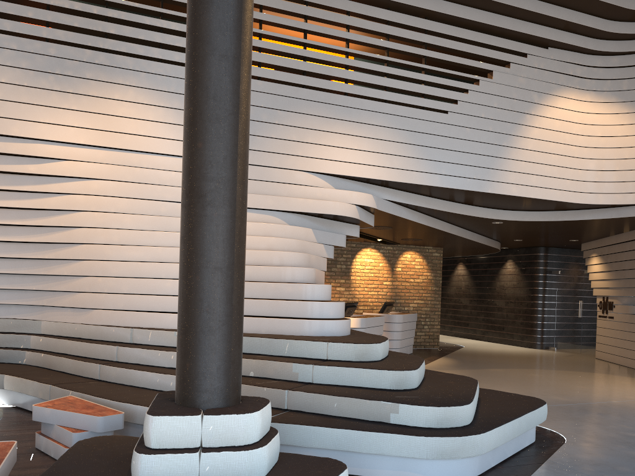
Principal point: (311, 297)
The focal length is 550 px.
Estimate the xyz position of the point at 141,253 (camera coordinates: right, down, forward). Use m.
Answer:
(-1.89, -0.49, 6.07)

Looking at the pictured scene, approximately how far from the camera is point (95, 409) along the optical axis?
4358 millimetres

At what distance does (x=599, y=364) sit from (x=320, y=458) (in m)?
10.1

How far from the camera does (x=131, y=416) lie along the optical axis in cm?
458

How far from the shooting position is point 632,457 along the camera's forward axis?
4.77 metres

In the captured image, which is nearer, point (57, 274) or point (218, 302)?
point (218, 302)

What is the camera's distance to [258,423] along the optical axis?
2955 mm

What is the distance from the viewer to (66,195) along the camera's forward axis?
6020 millimetres

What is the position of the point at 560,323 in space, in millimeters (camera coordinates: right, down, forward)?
(6421, 689, 14091)

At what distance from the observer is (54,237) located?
20.0 ft

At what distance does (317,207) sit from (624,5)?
215 inches

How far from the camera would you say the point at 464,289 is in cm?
1712

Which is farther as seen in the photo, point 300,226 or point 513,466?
point 300,226

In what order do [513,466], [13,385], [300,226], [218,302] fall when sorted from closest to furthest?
[218,302] < [513,466] < [13,385] < [300,226]

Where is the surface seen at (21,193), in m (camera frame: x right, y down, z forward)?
(-3.17, -1.13, 5.98)

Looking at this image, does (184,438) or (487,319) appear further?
(487,319)

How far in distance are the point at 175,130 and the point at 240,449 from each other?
4.60 meters

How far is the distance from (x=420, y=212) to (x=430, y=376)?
4.24 meters

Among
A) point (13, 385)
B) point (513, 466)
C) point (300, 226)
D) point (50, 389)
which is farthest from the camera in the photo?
point (300, 226)

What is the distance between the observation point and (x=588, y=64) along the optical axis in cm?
859

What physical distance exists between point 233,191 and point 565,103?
294 inches

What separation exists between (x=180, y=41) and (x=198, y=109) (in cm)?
399

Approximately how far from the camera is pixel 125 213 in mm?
6212
